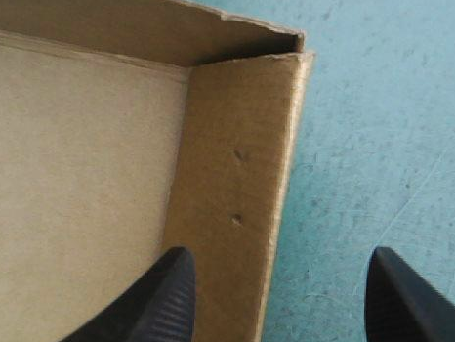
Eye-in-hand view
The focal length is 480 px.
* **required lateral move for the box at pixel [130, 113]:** left
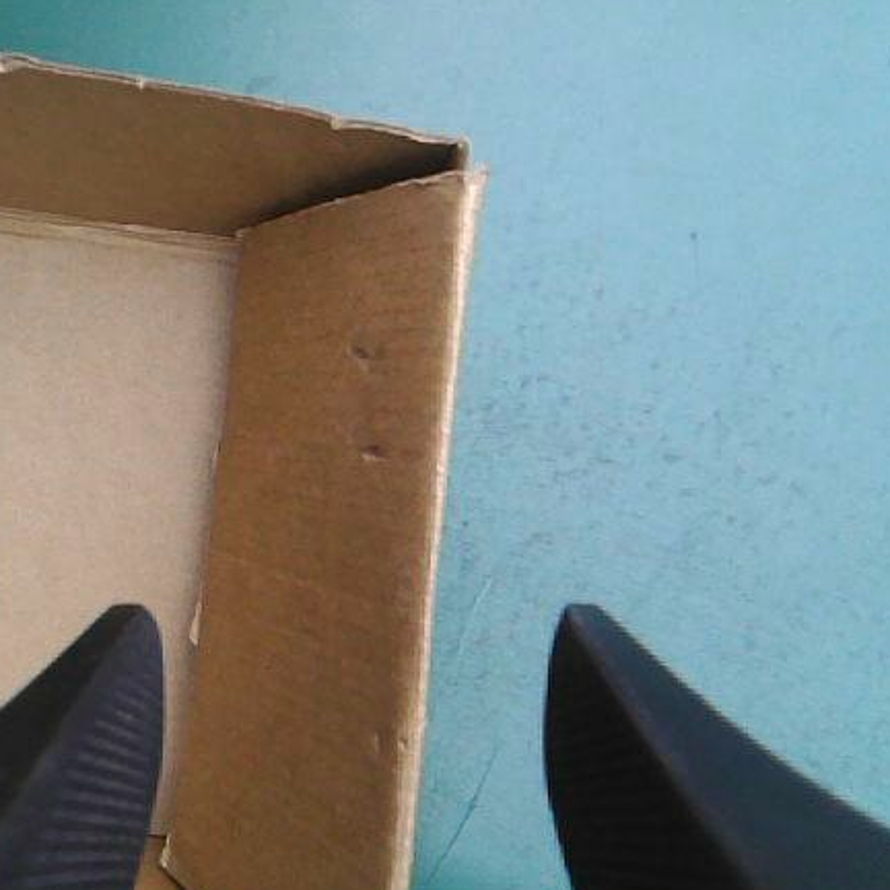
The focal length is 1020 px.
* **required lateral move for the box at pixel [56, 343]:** left
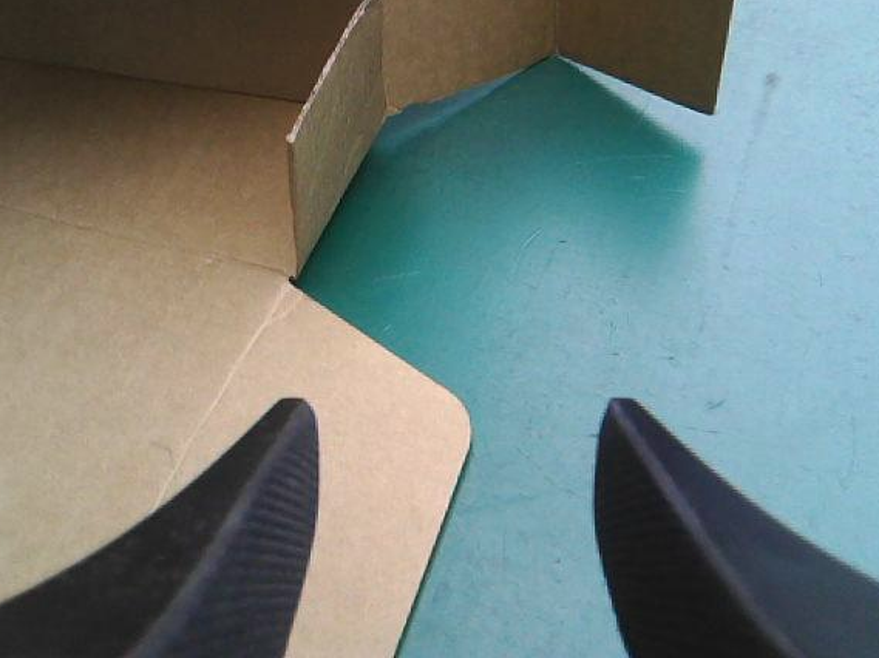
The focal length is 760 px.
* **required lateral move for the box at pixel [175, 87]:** left
